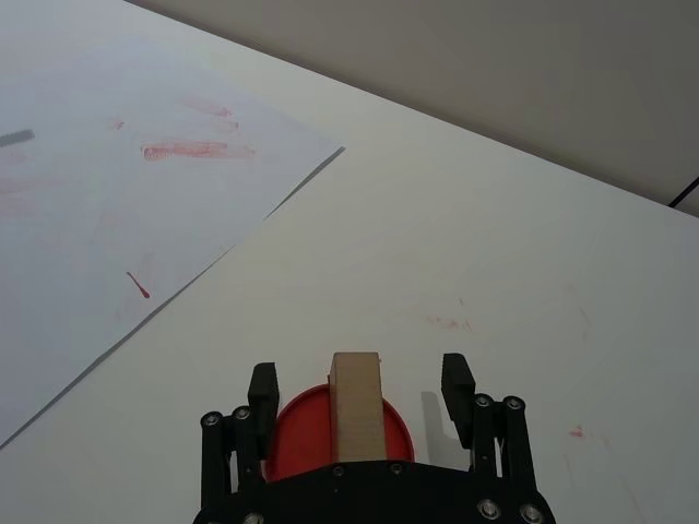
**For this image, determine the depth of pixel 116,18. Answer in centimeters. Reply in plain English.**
Along the camera's viewing axis, pixel 116,18 is 38cm out.

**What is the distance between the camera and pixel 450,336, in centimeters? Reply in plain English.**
Pixel 450,336 has a depth from the camera of 25cm.

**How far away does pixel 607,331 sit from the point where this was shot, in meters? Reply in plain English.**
The depth of pixel 607,331 is 0.27m.

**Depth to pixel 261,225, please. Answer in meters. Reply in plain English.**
Seen from the camera, pixel 261,225 lies at a depth of 0.27m.

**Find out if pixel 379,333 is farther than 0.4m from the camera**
no

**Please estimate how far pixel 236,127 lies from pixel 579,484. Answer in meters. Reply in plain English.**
The straight-line distance between pixel 236,127 and pixel 579,484 is 0.31m.

